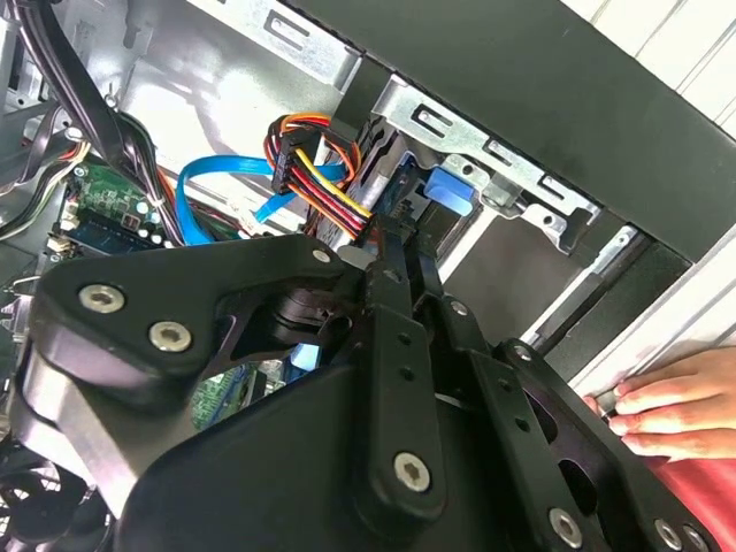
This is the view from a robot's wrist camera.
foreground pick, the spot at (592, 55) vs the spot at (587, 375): The spot at (592, 55).
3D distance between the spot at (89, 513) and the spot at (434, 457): 37.9 cm.
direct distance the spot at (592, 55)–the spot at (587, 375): 36.7 cm.
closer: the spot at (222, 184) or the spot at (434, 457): The spot at (434, 457).
